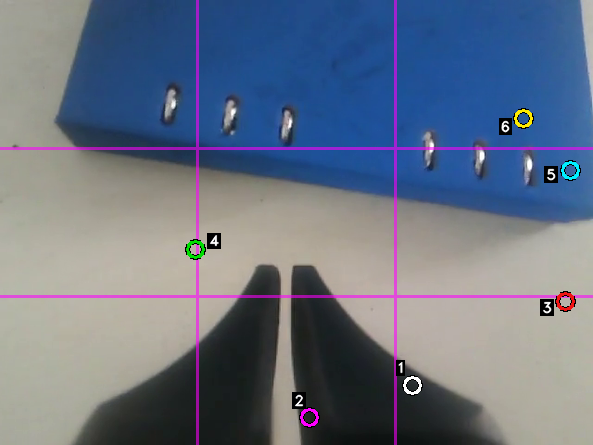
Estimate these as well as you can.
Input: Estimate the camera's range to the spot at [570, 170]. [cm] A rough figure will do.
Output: Approximately 17 cm.
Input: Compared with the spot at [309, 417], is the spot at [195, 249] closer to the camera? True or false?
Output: False.
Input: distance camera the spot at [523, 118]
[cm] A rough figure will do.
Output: Approximately 17 cm.
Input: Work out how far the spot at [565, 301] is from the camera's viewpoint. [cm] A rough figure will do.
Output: Approximately 17 cm.
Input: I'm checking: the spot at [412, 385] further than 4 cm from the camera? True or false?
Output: True.
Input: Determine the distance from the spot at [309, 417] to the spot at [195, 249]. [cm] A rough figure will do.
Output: Approximately 10 cm.
